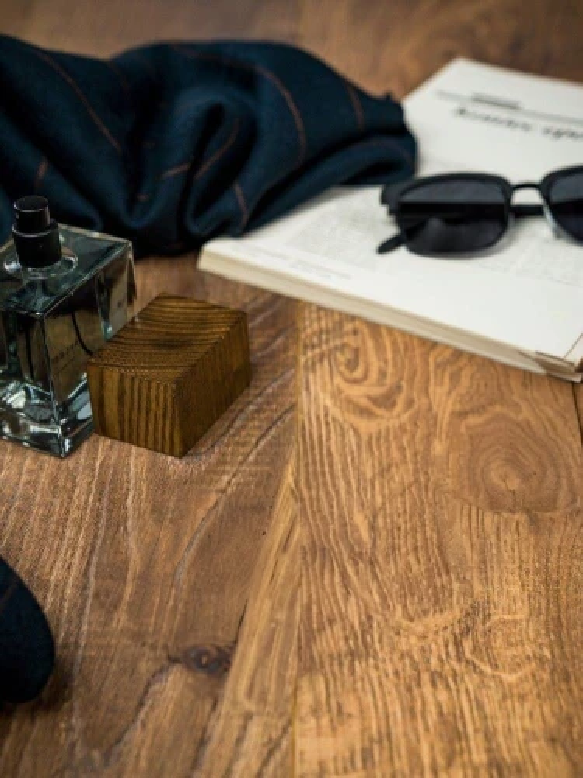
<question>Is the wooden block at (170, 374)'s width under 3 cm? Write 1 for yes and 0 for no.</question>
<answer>0</answer>
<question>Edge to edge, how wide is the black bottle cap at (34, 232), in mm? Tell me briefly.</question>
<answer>For the black bottle cap at (34, 232), the width is 17 mm.</answer>
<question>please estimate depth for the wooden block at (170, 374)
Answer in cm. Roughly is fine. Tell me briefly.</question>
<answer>The distance from the camera to the wooden block at (170, 374) is 65 cm.</answer>
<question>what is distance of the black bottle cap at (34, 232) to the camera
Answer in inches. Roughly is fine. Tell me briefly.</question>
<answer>The black bottle cap at (34, 232) is at a depth of 25 in.</answer>
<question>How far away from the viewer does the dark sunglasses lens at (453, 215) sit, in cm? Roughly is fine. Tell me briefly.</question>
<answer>The dark sunglasses lens at (453, 215) is at a depth of 78 cm.</answer>
